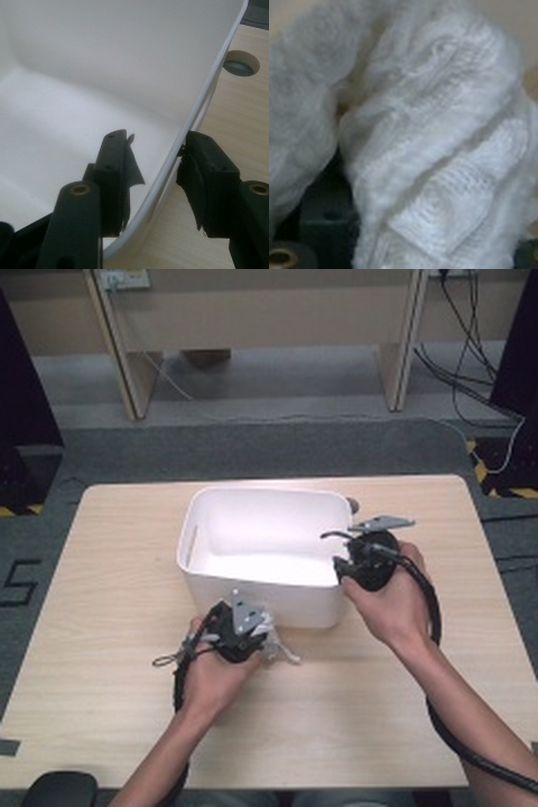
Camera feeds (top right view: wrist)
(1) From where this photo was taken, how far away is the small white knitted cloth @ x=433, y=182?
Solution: 7.4 centimetres
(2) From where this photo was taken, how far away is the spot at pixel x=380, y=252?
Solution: 7.3 centimetres
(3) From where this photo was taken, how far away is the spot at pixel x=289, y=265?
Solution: 6.9 centimetres
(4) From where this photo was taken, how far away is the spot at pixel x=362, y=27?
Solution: 8.3 centimetres
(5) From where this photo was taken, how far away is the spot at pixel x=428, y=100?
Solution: 7.8 centimetres
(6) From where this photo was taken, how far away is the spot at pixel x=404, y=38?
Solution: 8.2 centimetres
